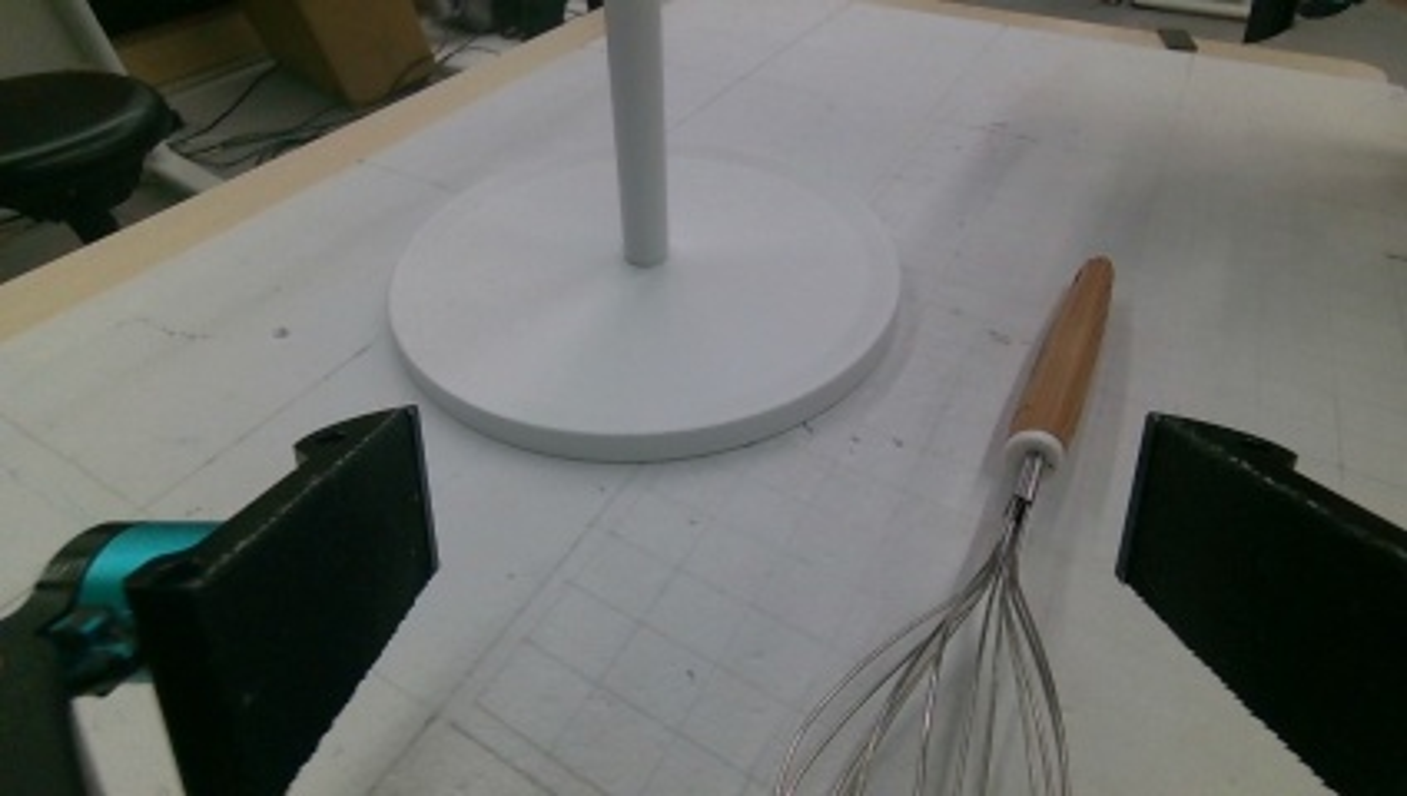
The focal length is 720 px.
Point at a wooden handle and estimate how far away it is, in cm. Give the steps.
Pixel: (1063, 373)
Opposite edges: (1044, 347), (1093, 366)
Span in the image = √((1093 - 1044)² + (366 - 347)²) = 53 px
Actual span ≈ 1.6 cm
Distance from the camera = focal length × actual span / span in the image = 720 × 1.6 / 53 = 21.7 cm
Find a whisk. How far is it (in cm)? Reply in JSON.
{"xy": [1010, 655], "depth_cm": 18.6}
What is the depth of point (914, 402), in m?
0.253
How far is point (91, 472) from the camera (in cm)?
23.3
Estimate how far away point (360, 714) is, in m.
0.176
